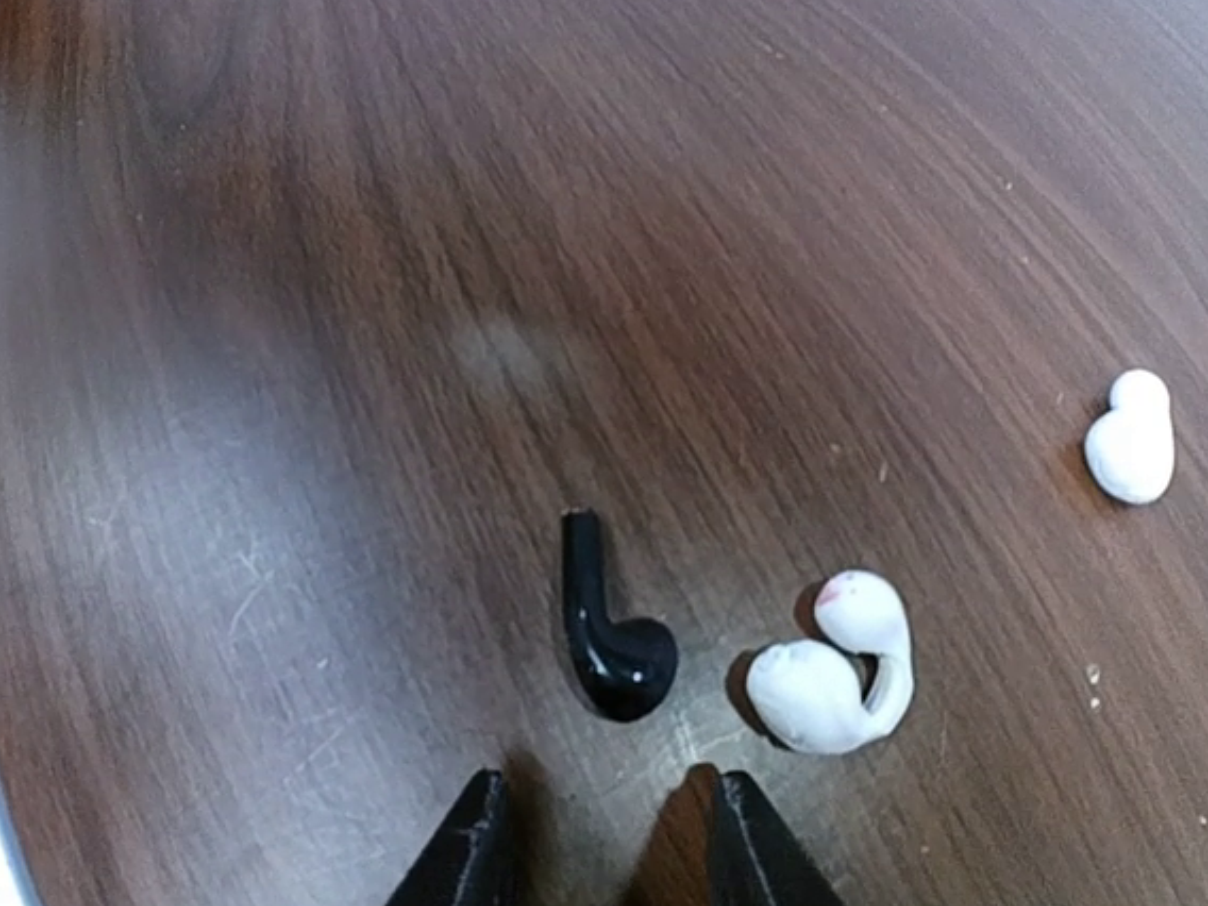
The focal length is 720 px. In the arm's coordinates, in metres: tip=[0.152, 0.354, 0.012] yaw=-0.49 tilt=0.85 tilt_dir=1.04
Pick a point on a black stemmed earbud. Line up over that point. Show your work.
Black stemmed earbud: at (611, 630)
Going straight down, the gripper lands at: (612, 807)
Gap right in the image: about 0.000 m
Gap up in the image: about 0.026 m
Image right, in the arm's axes = (cos(yaw), sin(yaw)) = (cos(-0.49), sin(-0.49)) = (0.882, -0.471)
Image up, in the arm's axes = (-sin(yaw), cos(yaw)) = (0.471, 0.882)
Move = gap right * image right + gap up * image up = 0.000 * (0.882, -0.471) + 0.026 * (0.471, 0.882) = (0.012, 0.023) m
Goal = tip + move = (0.152, 0.354) + (0.012, 0.023) = (0.164, 0.377) m
Length of the move = sqrt(0.012^2 + 0.023^2) = 0.026 m
Lined up already (within 0.02 m)? 0.026 >= 0.02, so no
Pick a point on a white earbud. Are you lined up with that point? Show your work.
White earbud: at (826, 666)
Going straight down, the gripper lands at: (612, 807)
Gap right in the image: about 0.029 m
Gap up in the image: about 0.019 m
Image right, in the arm's axes = (cos(yaw), sin(yaw)) = (cos(-0.49), sin(-0.49)) = (0.882, -0.471)
Image up, in the arm's axes = (-sin(yaw), cos(yaw)) = (0.471, 0.882)
Move = gap right * image right + gap up * image up = 0.029 * (0.882, -0.471) + 0.019 * (0.471, 0.882) = (0.035, 0.003) m
Goal = tip + move = (0.152, 0.354) + (0.035, 0.003) = (0.187, 0.357) m
Length of the move = sqrt(0.035^2 + 0.003^2) = 0.035 m
Lined up (within 0.02 m)? 0.035 >= 0.02, so no
